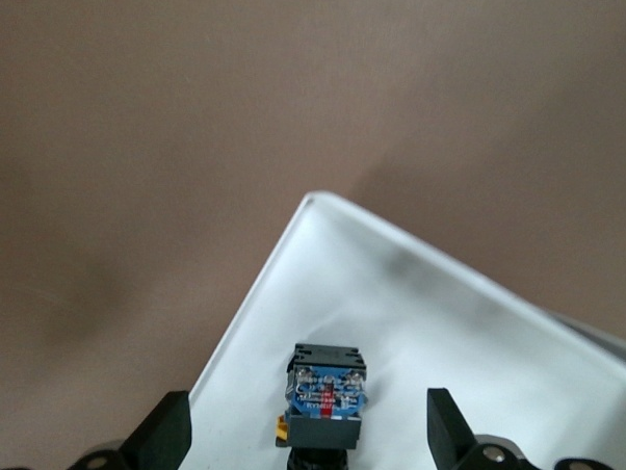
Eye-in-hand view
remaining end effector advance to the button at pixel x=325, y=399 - 5 cm
